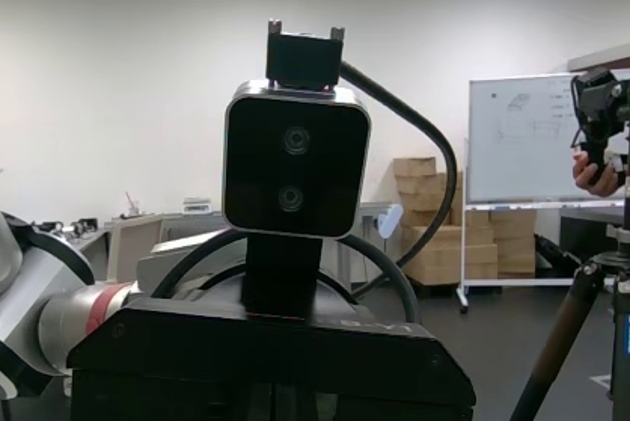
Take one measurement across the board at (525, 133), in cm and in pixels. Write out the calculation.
Actual size ≈ 92.7 cm
Endpoints: (524, 78), (527, 202)
Size in the image = √((527 - 524)² + (202 - 78)²) = 124 px
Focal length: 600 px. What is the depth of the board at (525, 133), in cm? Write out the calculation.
Distance from the camera = focal length · actual size / size in the image = 600 · 92.7 / 124 = 448.5 cm
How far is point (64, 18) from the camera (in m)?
4.88
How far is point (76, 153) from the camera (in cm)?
501.7
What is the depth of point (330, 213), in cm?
18.3
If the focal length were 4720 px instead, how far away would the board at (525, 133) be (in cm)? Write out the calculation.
Distance from the camera = focal length · actual size / size in the image = 4720 · 92.7 / 124 = 3528.6 cm
